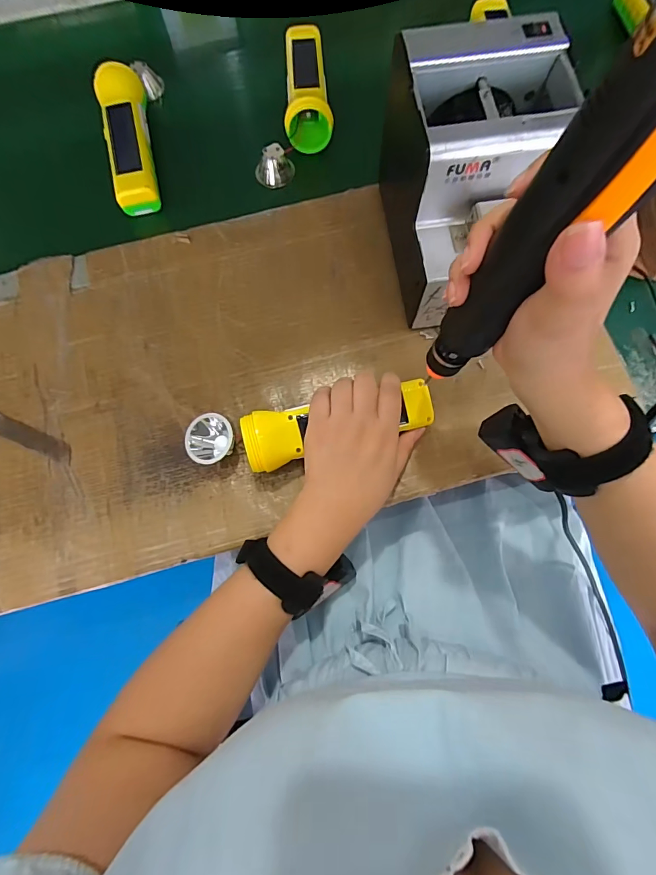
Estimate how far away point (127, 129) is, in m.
0.432
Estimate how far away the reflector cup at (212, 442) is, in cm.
36.5
